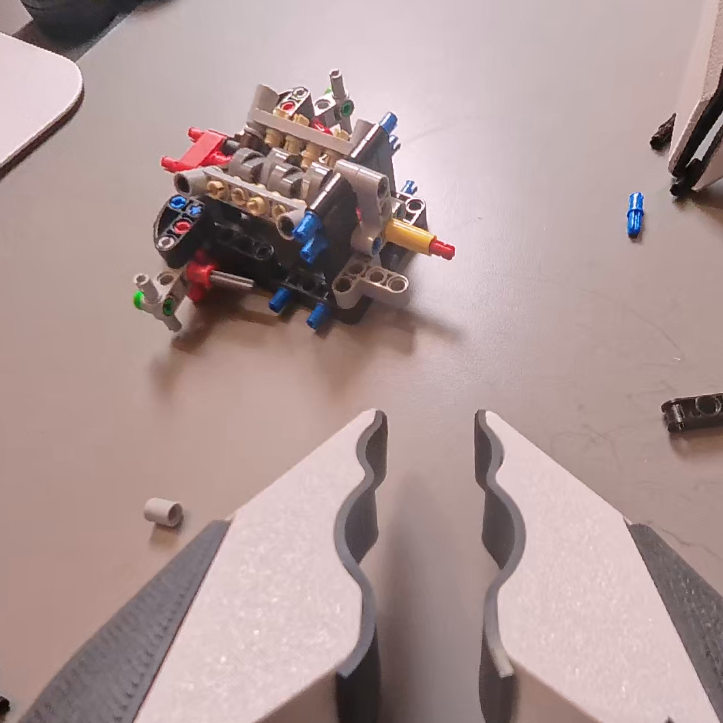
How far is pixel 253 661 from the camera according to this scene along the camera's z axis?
0.220 ft

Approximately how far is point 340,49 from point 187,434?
7.96 inches

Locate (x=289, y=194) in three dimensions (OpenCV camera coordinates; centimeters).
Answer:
(-2.1, -5.2, 19.9)

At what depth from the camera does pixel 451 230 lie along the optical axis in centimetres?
21.8

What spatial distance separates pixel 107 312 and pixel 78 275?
0.081 feet

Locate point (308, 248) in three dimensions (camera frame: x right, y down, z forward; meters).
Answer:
(-0.014, -0.032, 0.182)

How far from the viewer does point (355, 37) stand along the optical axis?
29.6cm

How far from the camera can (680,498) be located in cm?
14.4

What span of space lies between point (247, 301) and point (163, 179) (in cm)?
8.0

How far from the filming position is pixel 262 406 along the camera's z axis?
0.190 meters

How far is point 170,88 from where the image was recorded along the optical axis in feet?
0.974

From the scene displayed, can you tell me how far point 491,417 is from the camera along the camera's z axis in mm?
125

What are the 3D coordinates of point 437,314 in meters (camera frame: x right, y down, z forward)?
(0.028, -0.015, 0.198)

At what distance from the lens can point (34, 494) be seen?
187 millimetres

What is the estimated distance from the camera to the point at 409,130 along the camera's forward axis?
0.832 ft

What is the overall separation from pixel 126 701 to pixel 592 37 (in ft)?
0.998

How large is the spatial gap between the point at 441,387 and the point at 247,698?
12.9 centimetres
